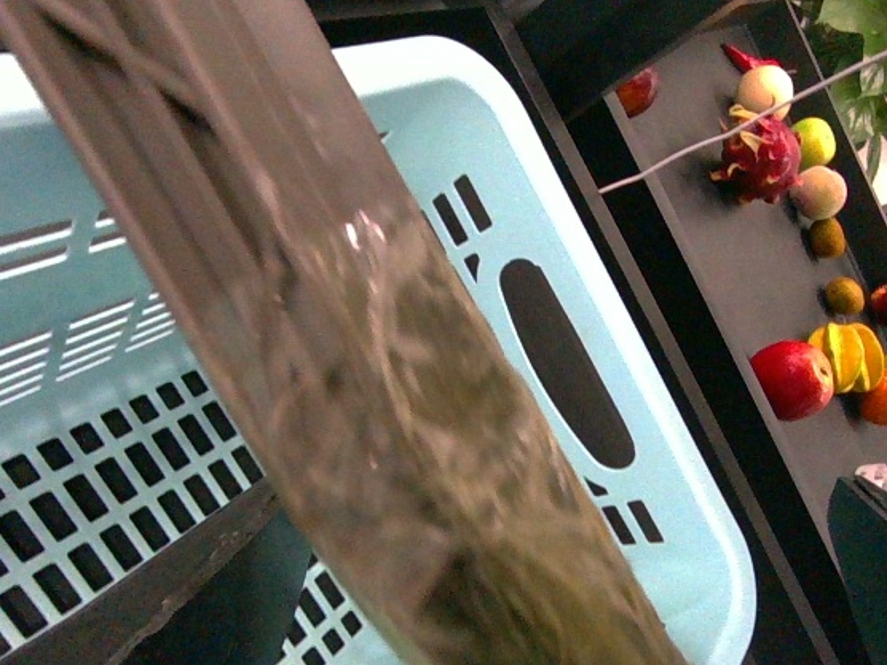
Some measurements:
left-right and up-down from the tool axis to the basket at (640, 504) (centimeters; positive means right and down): (5.5, 14.3)
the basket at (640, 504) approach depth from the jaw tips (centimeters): 16.0
